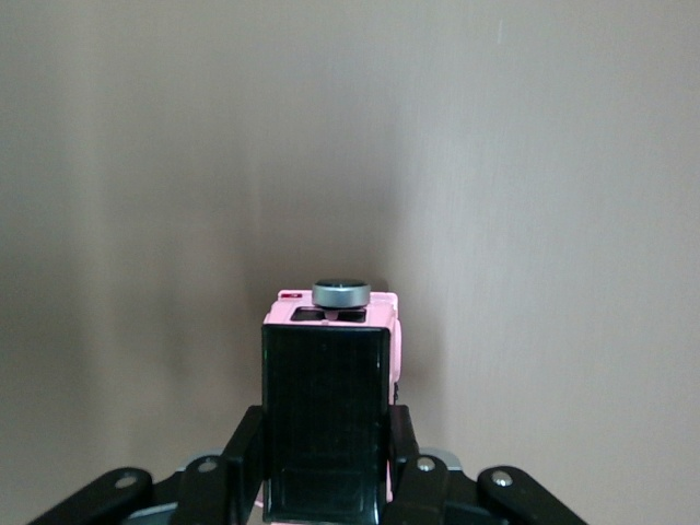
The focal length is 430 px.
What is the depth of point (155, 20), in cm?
16.5
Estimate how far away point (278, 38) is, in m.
0.164
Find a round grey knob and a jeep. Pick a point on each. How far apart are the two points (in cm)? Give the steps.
Round grey knob: at (340, 294), depth ~ 14.1 cm
Jeep: at (325, 405), depth ~ 13.2 cm
Gap in the image plane ~ 3.4 cm
Depth gap = 14.1 - 13.2 = 0.9 cm
Distance = sqrt(gap in the image plane**2 + depth gap**2) = sqrt(3.4**2 + 0.9**2) = 3.5 cm
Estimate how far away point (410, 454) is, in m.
0.125
